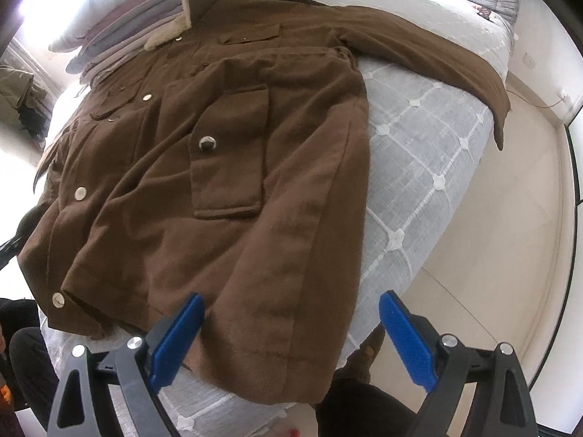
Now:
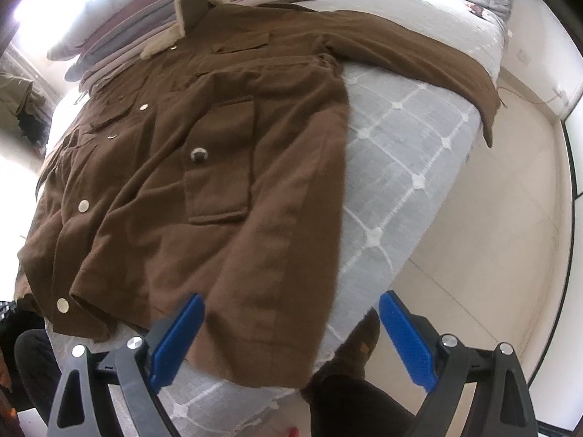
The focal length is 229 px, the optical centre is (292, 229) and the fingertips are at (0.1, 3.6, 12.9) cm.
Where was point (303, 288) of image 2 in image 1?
[324, 295]
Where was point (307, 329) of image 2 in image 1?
[327, 339]
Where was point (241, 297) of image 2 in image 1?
[254, 303]
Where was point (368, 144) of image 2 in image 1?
[388, 141]
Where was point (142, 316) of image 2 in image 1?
[140, 316]
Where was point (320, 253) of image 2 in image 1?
[344, 256]
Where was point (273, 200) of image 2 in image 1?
[291, 196]
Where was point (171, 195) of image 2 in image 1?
[176, 185]
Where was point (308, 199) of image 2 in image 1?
[331, 196]
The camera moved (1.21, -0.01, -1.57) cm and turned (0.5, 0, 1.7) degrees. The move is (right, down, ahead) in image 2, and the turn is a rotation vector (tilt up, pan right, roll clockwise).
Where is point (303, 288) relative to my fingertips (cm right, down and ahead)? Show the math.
In image 1: (324, 295)
Lens distortion: small
Without the rotation = (324, 295) rotated by (-0.5, 0, -1.7) degrees = (326, 296)
Parallax in x = 326 - 303 = 23 px
Pixels from centre = 326 - 292 = 34 px
Depth = (focal length * move right - pixels from centre * move ahead) / parallax = (229 * 1.21 - 34 * (-1.57)) / 23 = (277.09 - (-53.38)) / 23 = 330.47 / 23 = 14.4 cm
Right of the camera = (x - centre x) * depth / focal length = (303 - 292) * 14.4 / 229 = 0.7 cm
Down from the camera = (y - centre y) * depth / focal length = (288 - 229) * 14.4 / 229 = 3.7 cm
From the fingertips = (right, down, depth) - fingertips = (0.7, 3.7, 14.4) - (0.1, 3.6, 12.9) = (0.6, 0.1, 1.5) cm
If I closed now, would that point be between the fingertips? maybe
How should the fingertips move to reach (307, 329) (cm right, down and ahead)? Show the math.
In image 1: (327, 339)
Lens distortion: too large to triangulate
Depth ~ 13.8 cm
Right of the camera ~ 1.0 cm
Down from the camera ~ 6.4 cm
From the fingertips = (right, down, depth) - fingertips = (1.0, 6.4, 13.8) - (0.1, 3.6, 12.9) = (0.9, 2.8, 0.9) cm
If I closed now, would that point be between the fingertips? no
